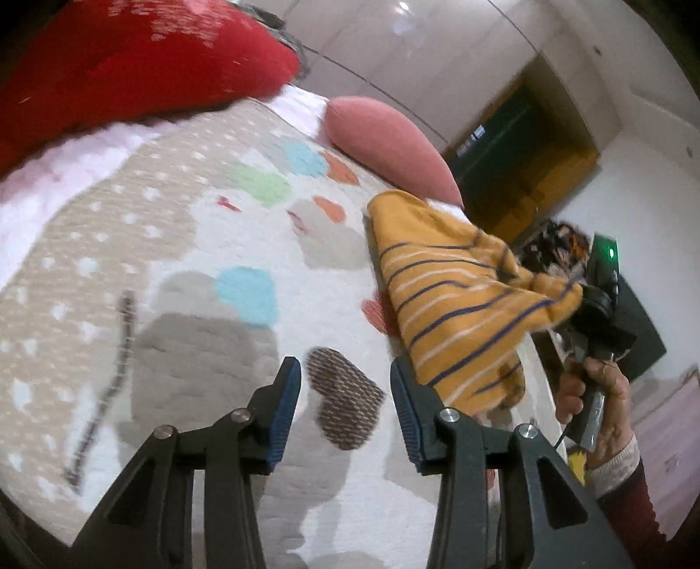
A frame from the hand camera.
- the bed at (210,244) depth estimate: 19.2cm.
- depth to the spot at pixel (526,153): 241.2cm.
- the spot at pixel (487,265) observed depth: 29.2cm.
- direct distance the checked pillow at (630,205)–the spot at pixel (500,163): Can't see any checked pillow.
